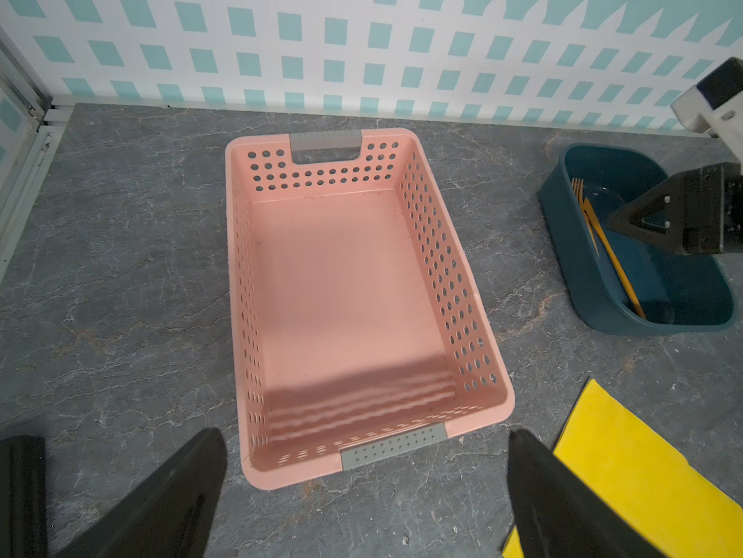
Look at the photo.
| sideways move to the pink slotted basket at pixel (372, 371) | right: 1 centimeter |
| TCP to the pink slotted basket at pixel (372, 371) along tool axis | 18 centimeters |
